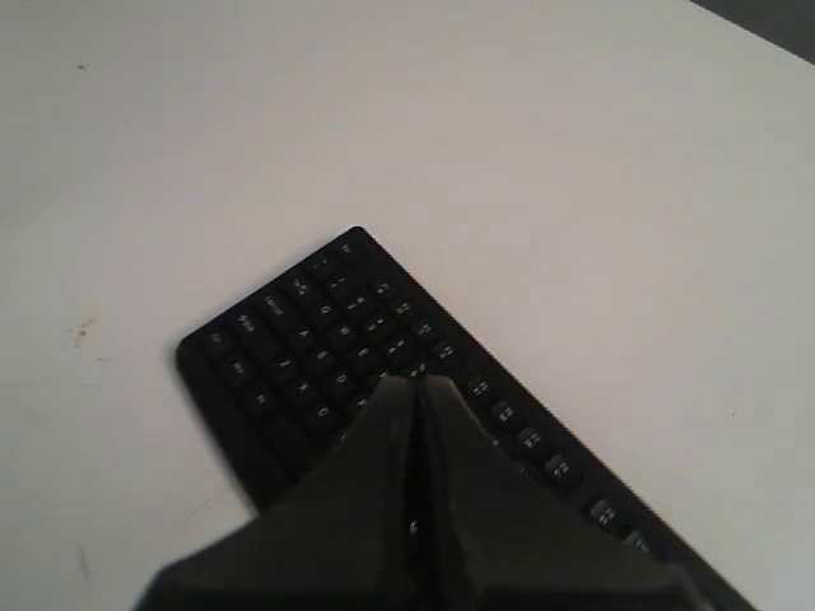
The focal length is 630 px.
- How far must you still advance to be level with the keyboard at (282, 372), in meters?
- Looks like 0.215 m.
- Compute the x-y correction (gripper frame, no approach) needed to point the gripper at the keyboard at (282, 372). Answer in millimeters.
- It's 69 mm to the left and 99 mm down in the gripper's frame.
